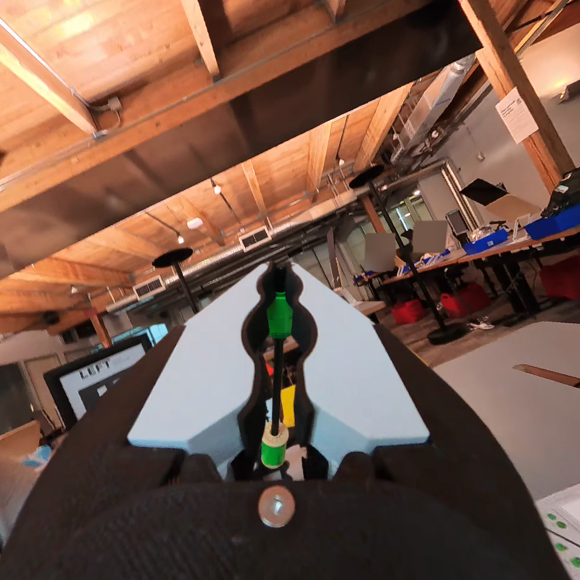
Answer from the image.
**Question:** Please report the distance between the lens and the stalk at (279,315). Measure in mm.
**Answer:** 139 mm

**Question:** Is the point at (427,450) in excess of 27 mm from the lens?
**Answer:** yes

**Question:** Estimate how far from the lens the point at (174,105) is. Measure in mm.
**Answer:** 2898 mm

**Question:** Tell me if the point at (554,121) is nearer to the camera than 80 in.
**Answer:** no

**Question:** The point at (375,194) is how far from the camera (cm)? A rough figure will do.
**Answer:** 334 cm

